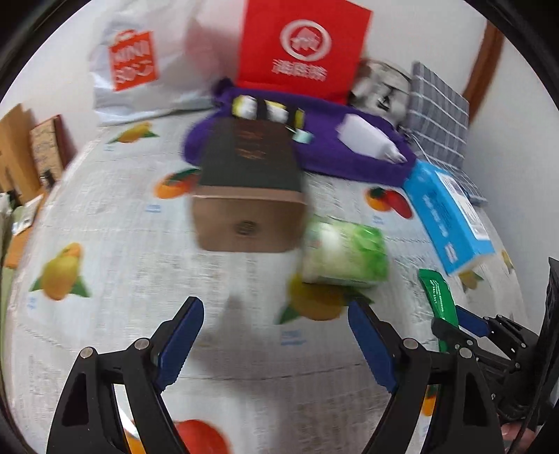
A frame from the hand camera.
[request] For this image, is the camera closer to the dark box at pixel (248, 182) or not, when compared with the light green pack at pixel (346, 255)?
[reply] Yep.
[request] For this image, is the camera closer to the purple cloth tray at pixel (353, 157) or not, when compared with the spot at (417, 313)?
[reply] Nope.
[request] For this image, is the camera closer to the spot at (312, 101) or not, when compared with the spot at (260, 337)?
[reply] Nope.
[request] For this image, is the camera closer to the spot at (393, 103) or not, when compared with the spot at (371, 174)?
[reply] Nope.
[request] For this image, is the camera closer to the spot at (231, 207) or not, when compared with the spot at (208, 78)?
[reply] Yep.
